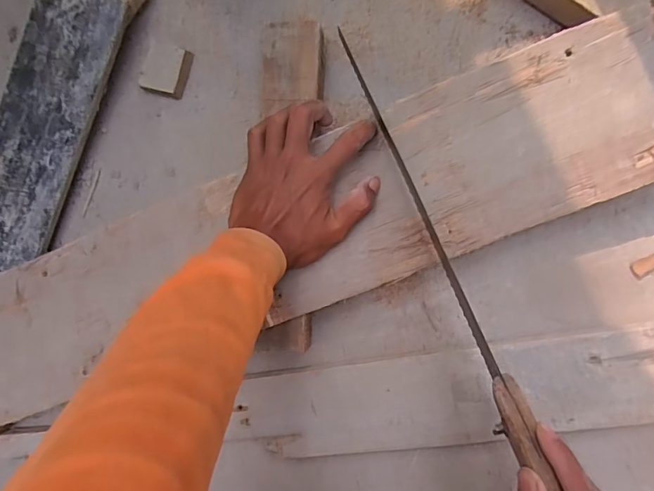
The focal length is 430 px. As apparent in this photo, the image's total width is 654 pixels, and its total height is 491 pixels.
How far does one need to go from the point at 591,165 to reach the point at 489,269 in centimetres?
12.3

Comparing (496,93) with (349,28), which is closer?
(496,93)

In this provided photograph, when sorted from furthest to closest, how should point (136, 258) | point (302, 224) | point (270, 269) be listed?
point (136, 258)
point (302, 224)
point (270, 269)

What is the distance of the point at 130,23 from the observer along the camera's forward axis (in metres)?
0.450

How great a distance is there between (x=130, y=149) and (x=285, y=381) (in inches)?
11.77

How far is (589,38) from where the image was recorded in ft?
1.156

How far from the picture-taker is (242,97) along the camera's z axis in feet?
1.472

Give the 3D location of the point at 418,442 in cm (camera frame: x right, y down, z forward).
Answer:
(8.4, 18.1, 39.3)

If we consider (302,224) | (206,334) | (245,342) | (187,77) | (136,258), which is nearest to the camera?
(206,334)

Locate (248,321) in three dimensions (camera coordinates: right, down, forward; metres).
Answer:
(-0.049, 0.047, 0.266)

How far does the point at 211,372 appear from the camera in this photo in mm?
213

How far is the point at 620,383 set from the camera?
36.3 cm

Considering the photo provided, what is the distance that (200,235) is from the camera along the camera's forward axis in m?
0.405

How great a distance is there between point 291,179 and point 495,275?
0.710 feet

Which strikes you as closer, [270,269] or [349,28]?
[270,269]

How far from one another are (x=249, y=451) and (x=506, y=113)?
1.309 ft

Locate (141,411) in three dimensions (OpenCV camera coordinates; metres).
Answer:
(-0.075, 0.067, 0.172)

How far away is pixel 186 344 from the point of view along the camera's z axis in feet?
0.711

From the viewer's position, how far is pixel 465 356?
38.8 cm

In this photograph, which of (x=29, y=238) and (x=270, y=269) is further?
(x=29, y=238)

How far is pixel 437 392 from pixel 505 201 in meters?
0.182

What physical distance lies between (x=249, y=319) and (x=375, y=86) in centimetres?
28.5

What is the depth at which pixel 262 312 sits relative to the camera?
0.288 meters
